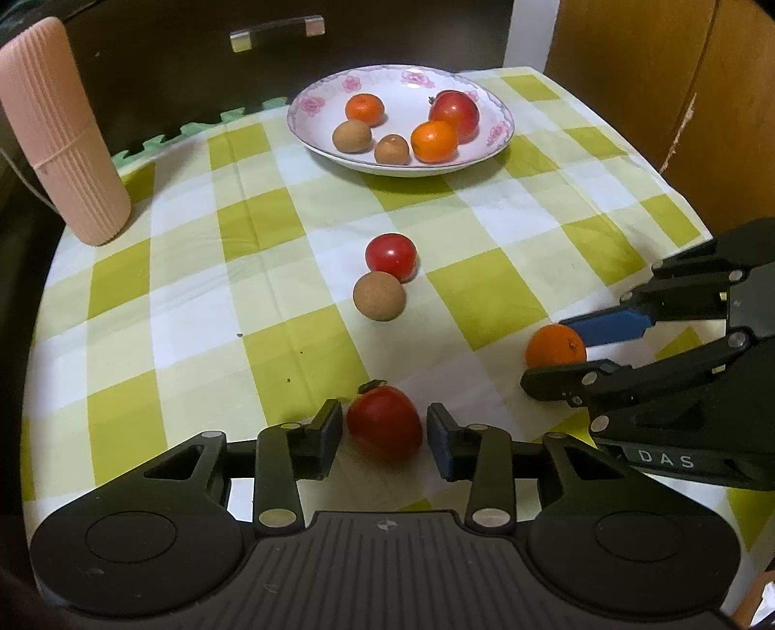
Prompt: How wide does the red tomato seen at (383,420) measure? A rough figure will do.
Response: 3 cm

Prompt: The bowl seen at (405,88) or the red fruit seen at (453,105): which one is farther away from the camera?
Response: The bowl

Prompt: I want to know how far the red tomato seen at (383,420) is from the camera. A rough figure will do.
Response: 14 cm

